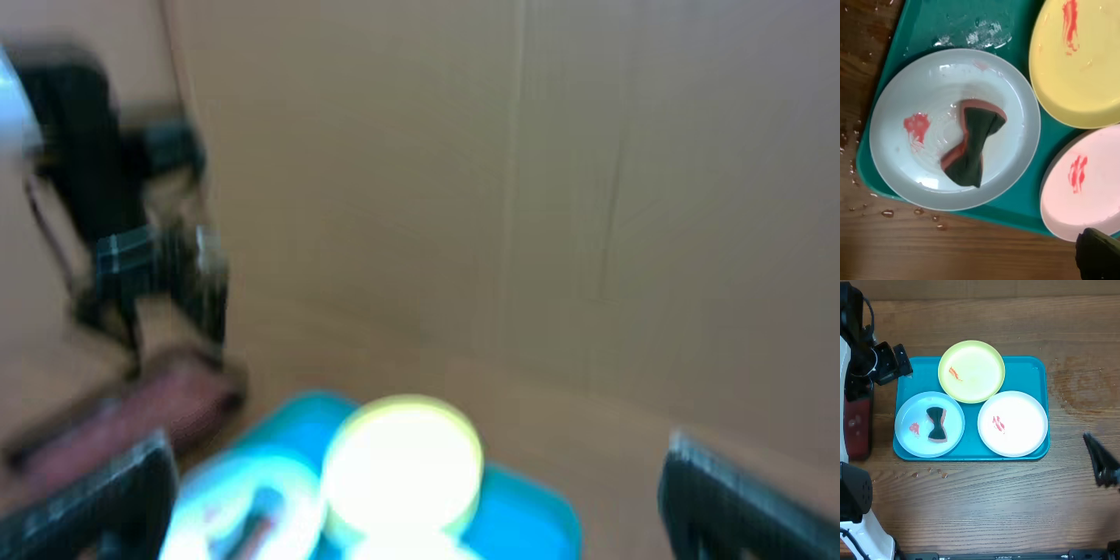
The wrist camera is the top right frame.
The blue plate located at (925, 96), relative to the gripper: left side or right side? left
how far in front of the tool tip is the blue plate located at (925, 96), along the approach about 0.200 m
